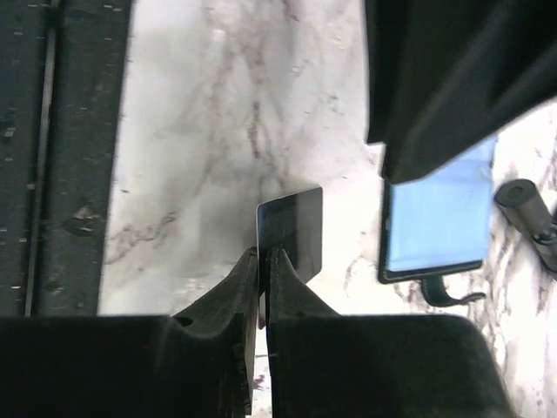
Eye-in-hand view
From where this photo was taken, how far away is the surface at (4, 229)? Answer in a sentence.
Answer:
That's 15.2 cm.
If you measured straight from the surface at (4, 229) to the surface at (117, 249) with a ruler, what would you get? Tell me briefly.
Answer:
About 4.7 cm apart.
Say the depth of the surface at (50, 187). Tell me briefly.
Answer:
Depth: 16.0 cm.
Depth check: which is nearer the camera, the surface at (188, 317) or the surface at (117, 249)? Tell me briefly.
Answer:
Going with the surface at (188, 317).
The surface at (188, 317) from the surface at (313, 140), distance? Tell me briefly.
Answer:
About 14.9 cm apart.
Camera-to-surface at (313, 140) range? Answer in a sentence.
Answer:
It's about 20.4 cm away.
Figure out whether the surface at (123, 103) or the surface at (367, 261) is nearer the camera. Answer in a sentence.
Answer:
The nearer one is the surface at (123, 103).
Can you measure the surface at (50, 187) to the surface at (367, 261)? Tell me briefly.
Answer:
Best guess: 19.0 cm.
